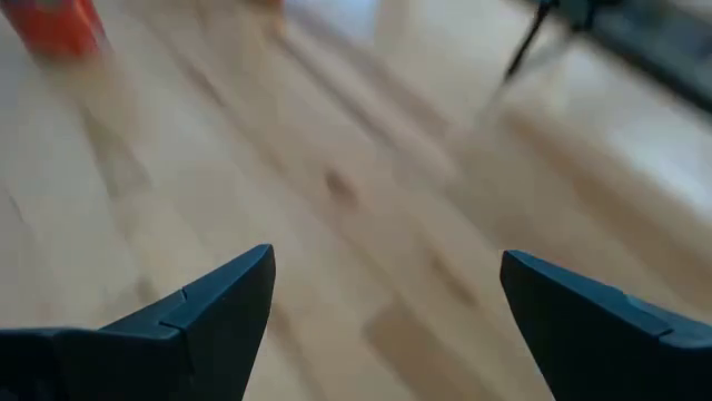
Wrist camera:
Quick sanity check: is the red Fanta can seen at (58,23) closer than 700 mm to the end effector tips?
yes

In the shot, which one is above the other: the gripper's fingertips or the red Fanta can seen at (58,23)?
the red Fanta can seen at (58,23)

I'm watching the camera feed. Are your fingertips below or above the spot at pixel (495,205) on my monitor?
below

